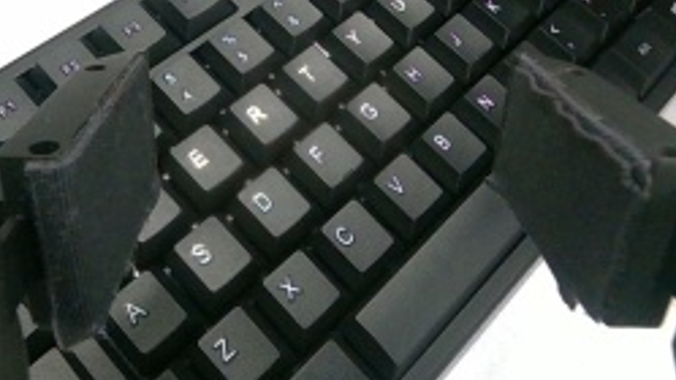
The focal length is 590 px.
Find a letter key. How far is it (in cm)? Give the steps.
Pixel: (264, 115)
Edges: (240, 141), (281, 101)
Apparent span = √((281 − 240)² + (141 − 101)²) = 57 px
Physical span ≈ 1.5 cm
Depth = focal length × physical span ÷ apparent span = 590 × 1.5 ÷ 57 = 15.5 cm
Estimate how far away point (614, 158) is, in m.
0.078
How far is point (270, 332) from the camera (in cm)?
13.0
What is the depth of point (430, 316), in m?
0.135
